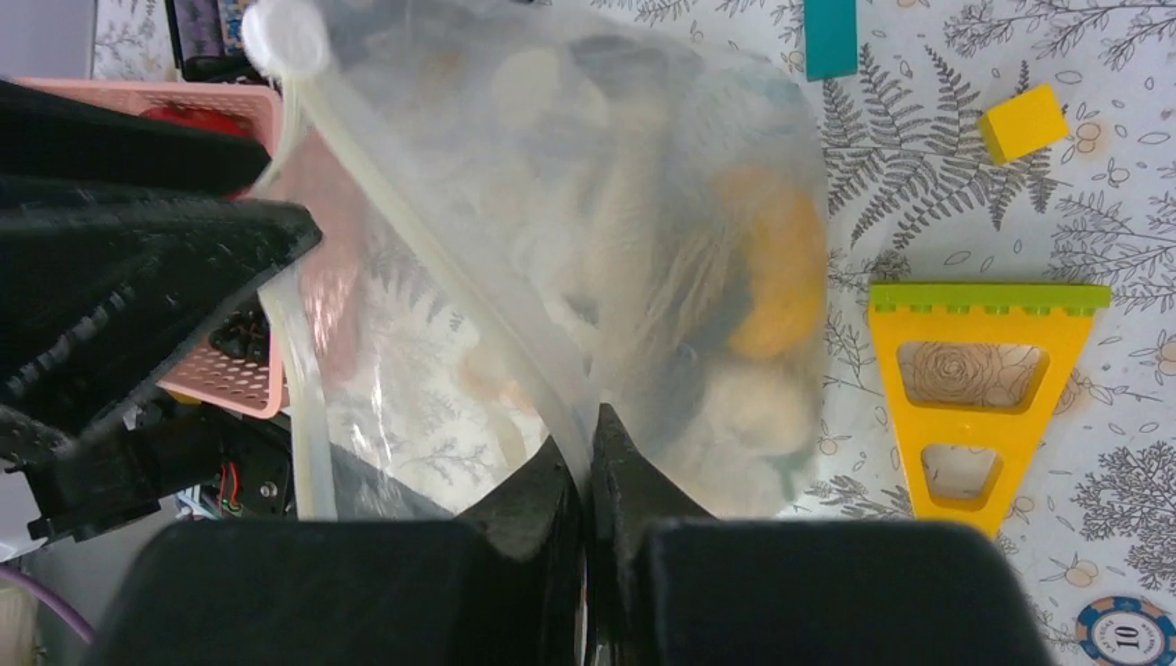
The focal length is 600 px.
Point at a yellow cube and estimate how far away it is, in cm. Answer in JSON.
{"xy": [1022, 124], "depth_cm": 26.5}
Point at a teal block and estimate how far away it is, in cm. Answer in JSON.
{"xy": [835, 52], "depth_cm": 30.3}
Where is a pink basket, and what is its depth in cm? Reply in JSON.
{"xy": [235, 385], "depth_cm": 42.8}
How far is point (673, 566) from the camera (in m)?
0.032
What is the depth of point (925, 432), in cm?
30.9
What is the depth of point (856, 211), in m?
0.319
